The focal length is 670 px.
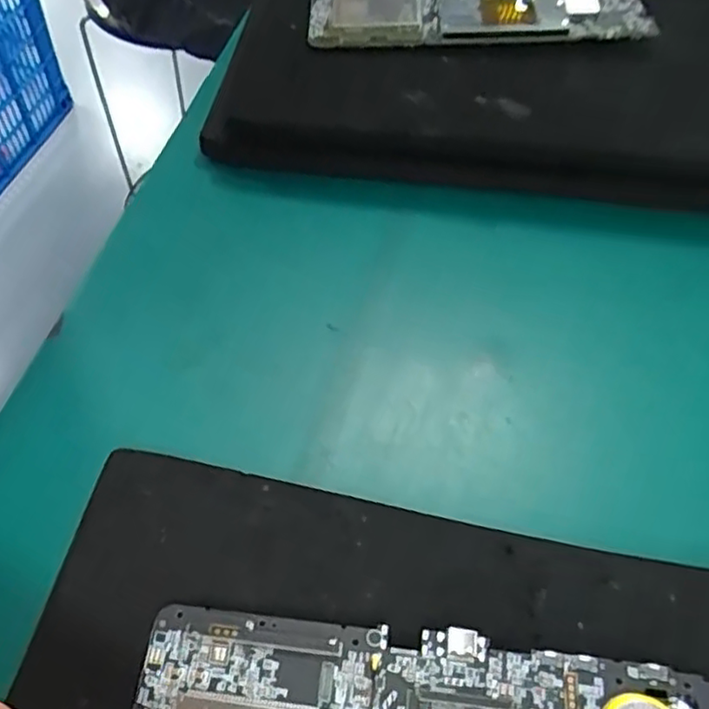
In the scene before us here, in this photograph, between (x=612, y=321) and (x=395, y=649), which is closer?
(x=395, y=649)

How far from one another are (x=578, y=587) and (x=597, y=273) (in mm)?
153

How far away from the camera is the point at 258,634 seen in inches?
7.19

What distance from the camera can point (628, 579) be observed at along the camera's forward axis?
0.658 feet

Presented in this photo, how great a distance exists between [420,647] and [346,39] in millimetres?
253

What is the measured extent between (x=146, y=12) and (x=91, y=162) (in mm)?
782

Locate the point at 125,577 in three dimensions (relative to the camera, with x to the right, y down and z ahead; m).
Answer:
(-0.069, 0.067, 0.194)

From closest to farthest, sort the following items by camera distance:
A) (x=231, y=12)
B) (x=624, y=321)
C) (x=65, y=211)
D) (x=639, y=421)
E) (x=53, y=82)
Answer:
(x=624, y=321) < (x=639, y=421) < (x=231, y=12) < (x=53, y=82) < (x=65, y=211)

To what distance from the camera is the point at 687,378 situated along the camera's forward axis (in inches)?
13.20

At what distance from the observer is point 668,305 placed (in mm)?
314

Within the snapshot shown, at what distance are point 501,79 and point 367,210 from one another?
76mm

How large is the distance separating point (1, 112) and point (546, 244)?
1.198 metres

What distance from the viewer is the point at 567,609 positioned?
195 millimetres

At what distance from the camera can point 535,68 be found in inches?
11.56

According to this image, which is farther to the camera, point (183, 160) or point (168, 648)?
point (183, 160)

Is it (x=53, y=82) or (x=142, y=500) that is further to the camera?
(x=53, y=82)

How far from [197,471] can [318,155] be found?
15.2cm

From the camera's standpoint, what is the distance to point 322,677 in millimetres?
178

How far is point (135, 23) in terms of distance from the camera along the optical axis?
30.20 inches

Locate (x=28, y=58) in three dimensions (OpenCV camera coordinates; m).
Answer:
(-0.573, -0.517, 1.170)

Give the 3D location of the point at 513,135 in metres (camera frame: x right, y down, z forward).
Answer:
(0.063, -0.088, 0.281)

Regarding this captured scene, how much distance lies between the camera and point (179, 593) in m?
0.193

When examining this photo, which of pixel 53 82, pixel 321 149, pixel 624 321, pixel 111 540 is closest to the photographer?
pixel 111 540
